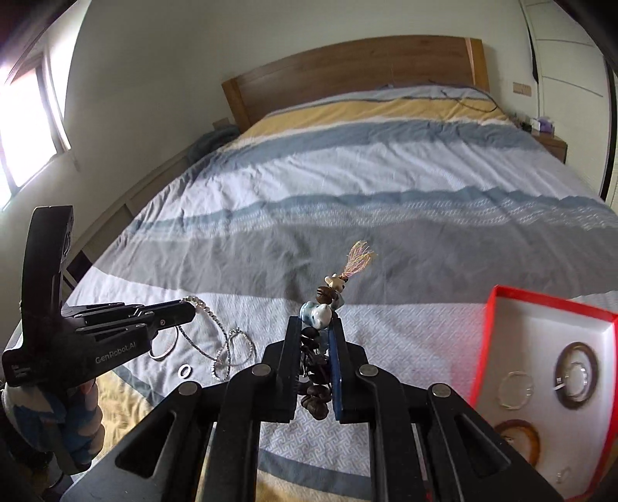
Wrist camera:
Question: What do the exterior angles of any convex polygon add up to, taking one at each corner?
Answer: They add up to 360 degrees.

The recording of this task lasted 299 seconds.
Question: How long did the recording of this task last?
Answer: 299 seconds

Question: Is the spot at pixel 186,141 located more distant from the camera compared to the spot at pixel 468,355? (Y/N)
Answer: Y

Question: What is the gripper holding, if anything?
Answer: It is holding a string of dark beads with a tassel at one end.

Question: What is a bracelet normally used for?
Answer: Wearing on the wrist as jewelry

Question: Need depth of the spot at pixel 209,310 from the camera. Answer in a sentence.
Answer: The camera is separated from the spot at pixel 209,310 by 31 cm.

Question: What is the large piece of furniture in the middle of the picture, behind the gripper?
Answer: A bed

